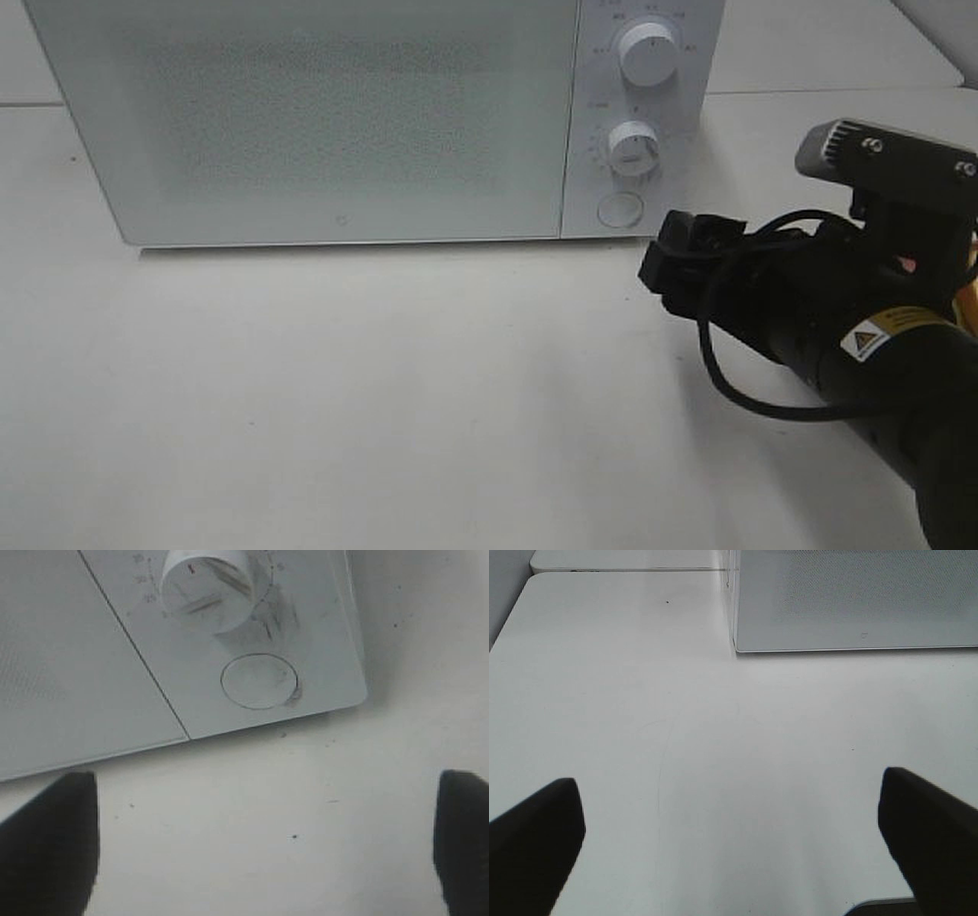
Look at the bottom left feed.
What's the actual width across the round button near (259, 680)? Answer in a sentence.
The round button near (259, 680) measures 1.4 inches across.
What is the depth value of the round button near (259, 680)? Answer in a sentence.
The distance between the camera and the round button near (259, 680) comes out to 10.9 inches.
